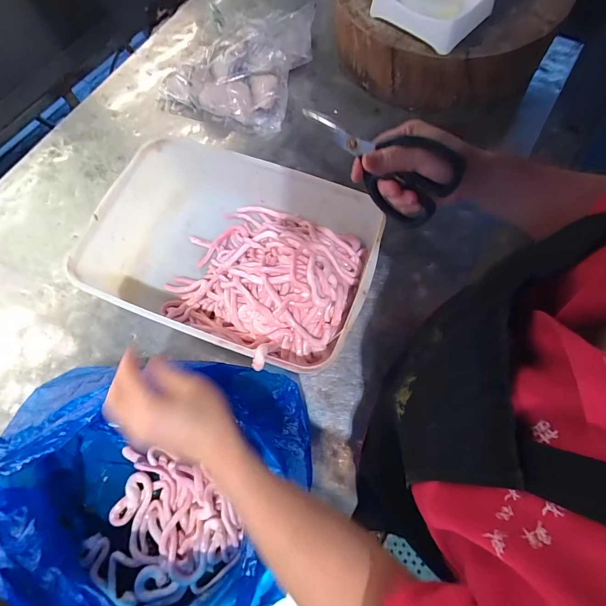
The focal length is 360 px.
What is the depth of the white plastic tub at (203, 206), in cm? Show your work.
Edges: (98, 206), (368, 294)
Physical span across the line of sight ≈ 40.3 cm
Span in the image = sqrt((368 - 98)^2 + (294 - 206)^2) = 284 px
Depth = focal length * physical span / span in the image = 360 * 40.3 / 284 = 51.1 cm
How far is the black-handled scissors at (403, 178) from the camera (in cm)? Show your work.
Edges: (306, 117), (460, 154)
Physical span across the line of sight ≈ 16.5 cm
Span in the image = sqrt((460 - 306)^2 + (154 - 117)^2) = 158 px
Depth = focal length * physical span / span in the image = 360 * 16.5 / 158 = 37.6 cm
